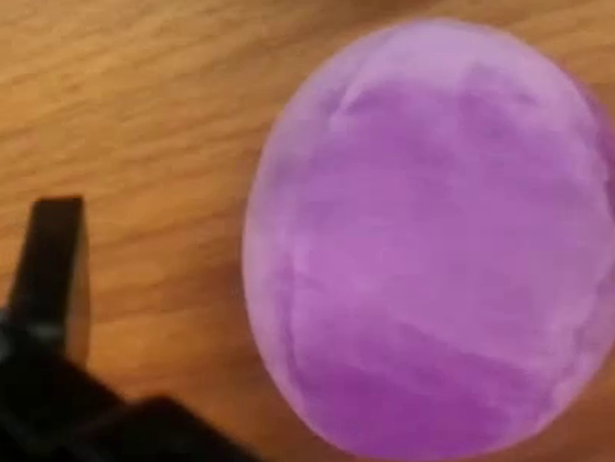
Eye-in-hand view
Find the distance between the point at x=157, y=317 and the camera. 231 millimetres.
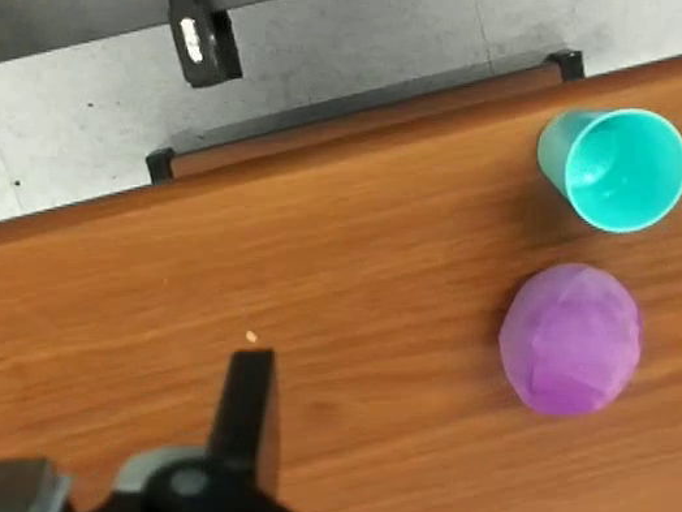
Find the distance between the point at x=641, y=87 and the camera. 447 millimetres.
